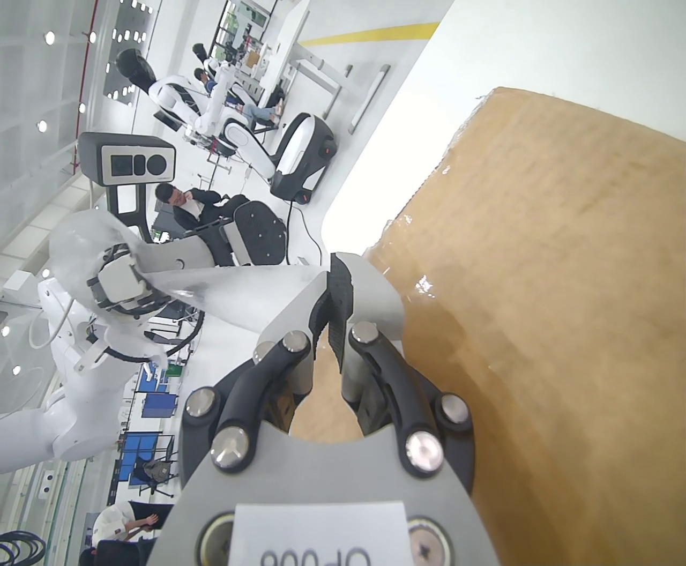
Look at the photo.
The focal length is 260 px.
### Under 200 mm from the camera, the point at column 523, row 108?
yes

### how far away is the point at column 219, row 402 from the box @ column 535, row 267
Somewhere around 101 mm.

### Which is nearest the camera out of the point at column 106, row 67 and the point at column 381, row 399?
The point at column 381, row 399.

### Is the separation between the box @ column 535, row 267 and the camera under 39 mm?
no

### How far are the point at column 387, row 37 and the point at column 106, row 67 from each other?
I'd say 6620 mm.

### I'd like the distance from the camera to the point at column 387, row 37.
Maybe 1800 mm.

